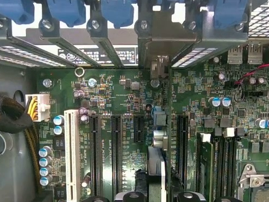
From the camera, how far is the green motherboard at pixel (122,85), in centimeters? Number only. 20.1
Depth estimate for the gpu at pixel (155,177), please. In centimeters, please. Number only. 12.8
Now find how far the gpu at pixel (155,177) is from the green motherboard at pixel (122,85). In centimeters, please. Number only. 9.8
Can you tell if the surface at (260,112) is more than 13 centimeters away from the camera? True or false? True
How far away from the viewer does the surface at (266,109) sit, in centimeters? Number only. 19.9
